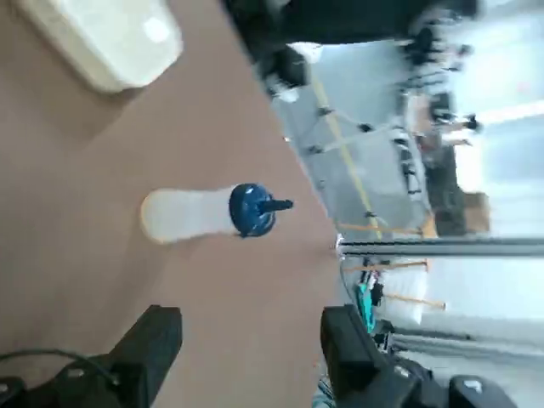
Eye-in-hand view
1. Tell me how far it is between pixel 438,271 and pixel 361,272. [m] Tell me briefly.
Around 0.9 m.
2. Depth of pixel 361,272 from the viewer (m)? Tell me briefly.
3.3 m.
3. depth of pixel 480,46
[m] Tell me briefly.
It's about 5.5 m away.
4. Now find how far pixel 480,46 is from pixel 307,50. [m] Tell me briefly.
About 5.0 m, straight-line.
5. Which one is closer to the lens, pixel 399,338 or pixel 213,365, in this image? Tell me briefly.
Pixel 213,365 sits closer.
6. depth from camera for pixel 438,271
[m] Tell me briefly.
Somewhere near 3.5 m.
